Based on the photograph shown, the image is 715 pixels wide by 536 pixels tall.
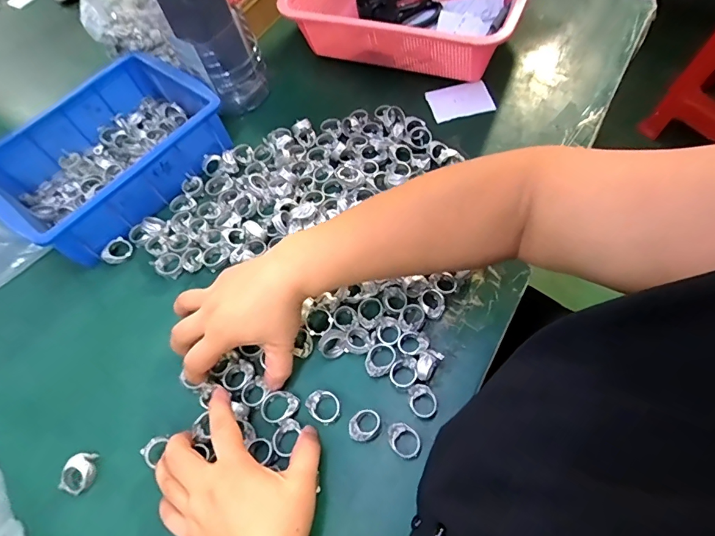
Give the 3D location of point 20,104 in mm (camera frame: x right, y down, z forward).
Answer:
(-610, -297, 823)

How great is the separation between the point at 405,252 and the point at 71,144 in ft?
1.538

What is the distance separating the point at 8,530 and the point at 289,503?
0.699 ft

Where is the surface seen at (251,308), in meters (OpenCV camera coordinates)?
(-0.083, 0.032, 0.348)

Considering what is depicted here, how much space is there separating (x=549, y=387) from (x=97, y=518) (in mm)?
377

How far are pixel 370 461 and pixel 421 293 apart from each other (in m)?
0.154

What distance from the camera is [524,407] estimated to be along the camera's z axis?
0.226m

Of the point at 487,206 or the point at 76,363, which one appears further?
the point at 76,363

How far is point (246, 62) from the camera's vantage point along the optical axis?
21.79 inches

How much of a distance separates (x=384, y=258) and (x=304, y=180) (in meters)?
0.205

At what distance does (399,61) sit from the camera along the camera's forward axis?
554 mm

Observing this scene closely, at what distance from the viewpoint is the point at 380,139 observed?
0.508 meters

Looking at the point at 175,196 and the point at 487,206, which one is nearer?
the point at 487,206

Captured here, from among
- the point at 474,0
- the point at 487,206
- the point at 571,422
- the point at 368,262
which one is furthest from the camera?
the point at 474,0

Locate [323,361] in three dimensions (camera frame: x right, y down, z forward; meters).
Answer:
(-0.030, 0.086, 0.403)

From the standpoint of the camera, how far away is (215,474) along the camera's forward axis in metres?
0.327

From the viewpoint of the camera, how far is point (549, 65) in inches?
21.28

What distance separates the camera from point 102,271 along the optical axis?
1.597ft

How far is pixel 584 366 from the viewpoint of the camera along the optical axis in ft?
0.708

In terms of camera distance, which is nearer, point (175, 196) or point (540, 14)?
point (175, 196)

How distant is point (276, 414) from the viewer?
0.389m

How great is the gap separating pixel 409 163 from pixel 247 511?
0.366m

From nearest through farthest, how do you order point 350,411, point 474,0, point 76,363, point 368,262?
point 368,262 < point 350,411 < point 76,363 < point 474,0
